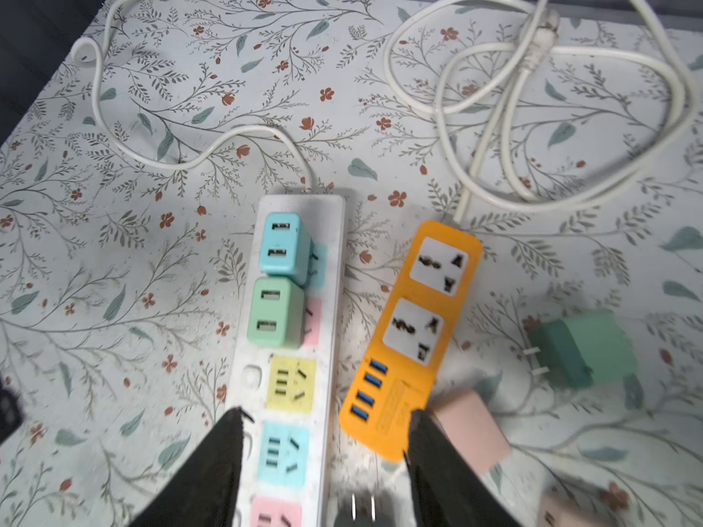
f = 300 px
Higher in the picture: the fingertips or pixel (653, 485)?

the fingertips

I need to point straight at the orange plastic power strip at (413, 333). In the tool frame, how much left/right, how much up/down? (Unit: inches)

2.3 inches to the right / 2.0 inches down

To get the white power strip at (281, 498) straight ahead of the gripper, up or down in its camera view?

down

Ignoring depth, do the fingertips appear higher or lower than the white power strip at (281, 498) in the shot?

higher

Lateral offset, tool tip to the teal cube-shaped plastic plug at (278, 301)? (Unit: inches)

1.3 inches to the left

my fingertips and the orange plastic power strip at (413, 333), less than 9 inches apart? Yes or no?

yes

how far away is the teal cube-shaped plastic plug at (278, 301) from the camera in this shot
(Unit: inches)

7.4 inches

